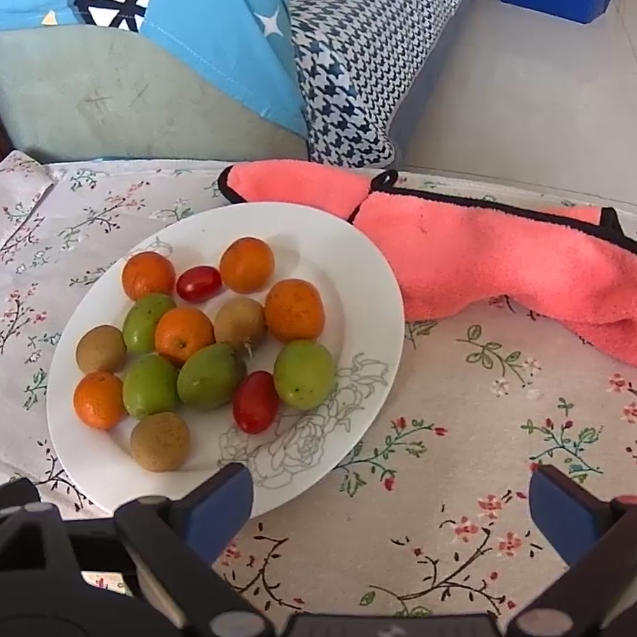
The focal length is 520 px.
the small red tomato near x=255, y=398 width (cm) ... 2.2
the green fruit near x=305, y=366 span across (cm) ... 2.8
farther object (the green fruit near x=305, y=366 | the white plate near x=321, y=249) ... white plate
